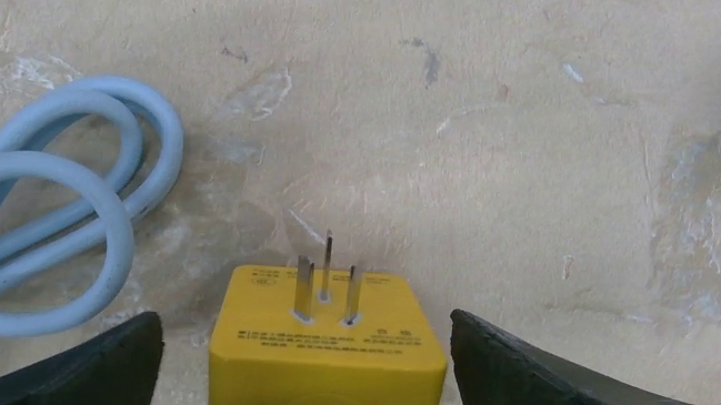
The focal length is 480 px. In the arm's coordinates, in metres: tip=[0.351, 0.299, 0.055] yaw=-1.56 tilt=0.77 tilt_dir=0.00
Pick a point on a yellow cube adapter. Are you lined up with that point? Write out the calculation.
Yellow cube adapter: pixel (328, 364)
Spot straight below the gripper: (306, 328)
Error right in the picture ≈ 0.005 m
Error up in the picture ≈ -0.002 m
Picture right, in the arm's axes = (cos(yaw), sin(yaw)) = (cos(-1.56), sin(-1.56)) = (0.011, -1.000)
Picture up, in the arm's axes = (-sin(yaw), cos(yaw)) = (1.000, 0.011)
Move = error right · picture right + error up · picture up = 0.005 · (0.011, -1.000) + (-0.002) · (1.000, 0.011) = (-0.002, -0.005) m
New position = tip + move = (0.351, 0.299) + (-0.002, -0.005) = (0.349, 0.294) m
Distance to move = √((-0.002)² + (-0.005)²) = 0.005 m
Lined up (within 0.02 m)? 0.005 < 0.02, so yes
